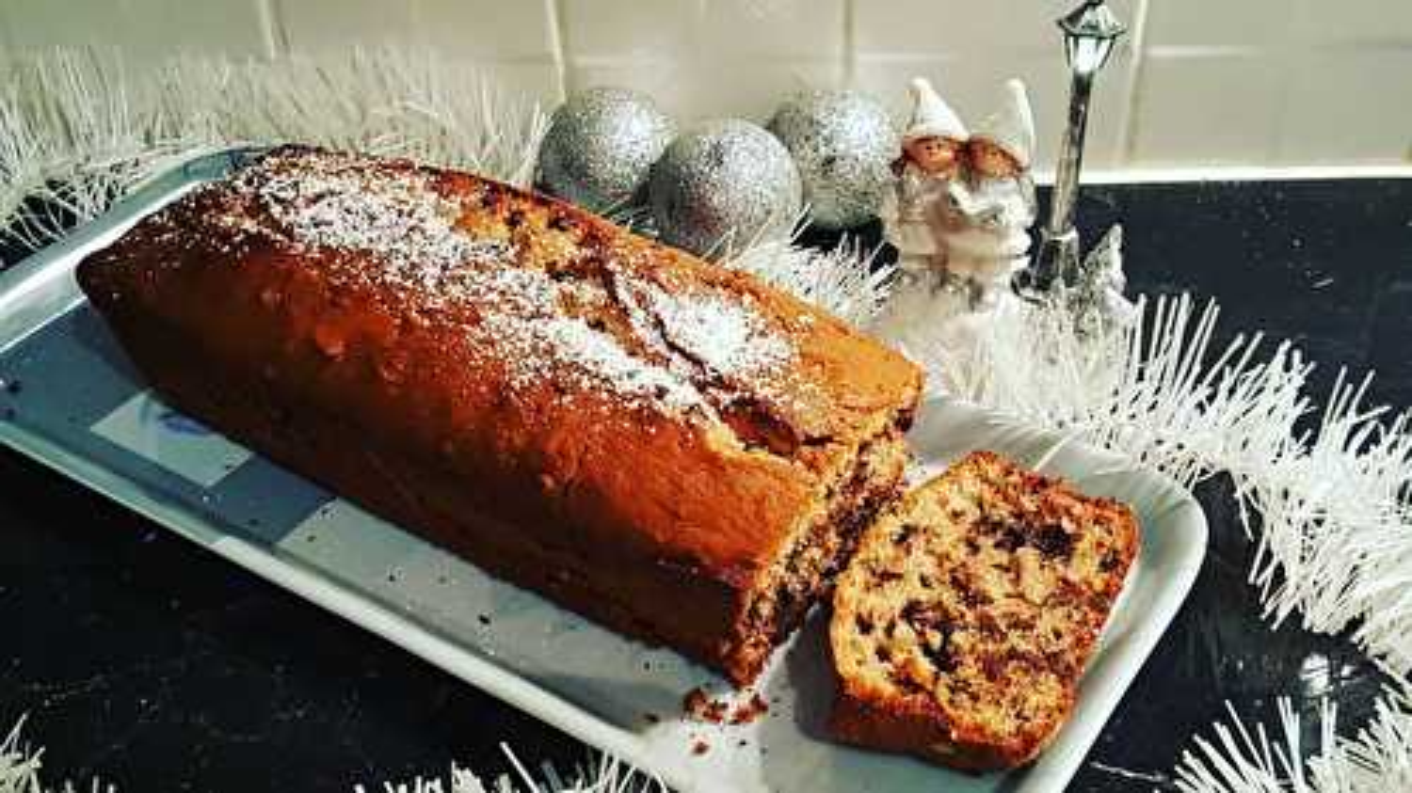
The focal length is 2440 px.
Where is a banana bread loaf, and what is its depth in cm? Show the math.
Pixel: (521, 385)
Opposite edges: (114, 244), (871, 515)
Size in pixels = sqrt((871 - 114)^2 + (515 - 244)^2) = 804 px
True size: about 25.0 cm
Distance from the camera = focal length * true size / size in pixels = 2440 * 25.0 / 804 = 75.9 cm
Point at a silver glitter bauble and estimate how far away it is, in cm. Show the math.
Pixel: (724, 187)
Opposite edges: (653, 201), (797, 173)
Size in pixels = sqrt((797 - 653)^2 + (201 - 173)^2) = 147 px
True size: about 5.2 cm
Distance from the camera = focal length * true size / size in pixels = 2440 * 5.2 / 147 = 86.3 cm
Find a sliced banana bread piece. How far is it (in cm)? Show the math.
Pixel: (975, 613)
Opposite edges: (868, 746), (1074, 492)
Size in pixels = sqrt((1074 - 868)^2 + (746 - 492)^2) = 327 px
True size: about 9.8 cm
Distance from the camera = focal length * true size / size in pixels = 2440 * 9.8 / 327 = 73.1 cm
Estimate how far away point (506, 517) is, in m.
0.748
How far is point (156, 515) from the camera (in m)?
0.783
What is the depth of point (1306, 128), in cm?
92.8
